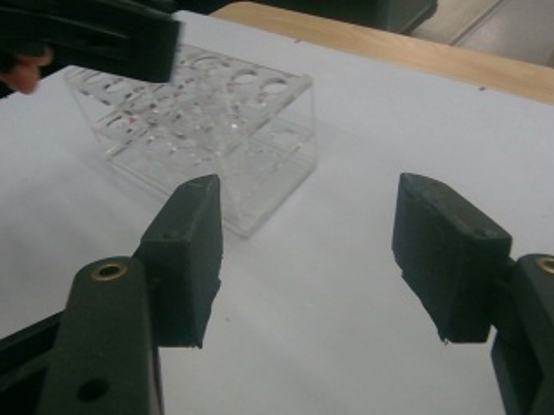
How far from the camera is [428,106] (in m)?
0.311

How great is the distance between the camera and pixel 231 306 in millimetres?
210

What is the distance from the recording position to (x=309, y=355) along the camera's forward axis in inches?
7.38

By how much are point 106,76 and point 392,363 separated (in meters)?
0.251

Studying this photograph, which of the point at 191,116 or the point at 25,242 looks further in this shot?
the point at 25,242

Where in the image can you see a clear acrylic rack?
(201, 113)

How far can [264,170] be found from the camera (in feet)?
0.760

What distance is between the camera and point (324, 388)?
0.577 feet

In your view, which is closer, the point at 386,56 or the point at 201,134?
the point at 201,134

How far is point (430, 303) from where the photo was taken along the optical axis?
0.087 m

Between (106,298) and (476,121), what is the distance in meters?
0.306

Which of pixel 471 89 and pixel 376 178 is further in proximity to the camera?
pixel 471 89

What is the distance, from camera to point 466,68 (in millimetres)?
384

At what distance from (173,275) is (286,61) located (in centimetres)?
35.6

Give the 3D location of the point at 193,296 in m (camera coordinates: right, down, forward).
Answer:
(-0.017, 0.018, 0.078)

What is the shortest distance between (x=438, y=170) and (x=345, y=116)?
0.092 m

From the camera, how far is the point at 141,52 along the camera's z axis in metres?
0.136

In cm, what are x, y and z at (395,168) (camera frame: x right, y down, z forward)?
(8.5, -2.8, 26.8)
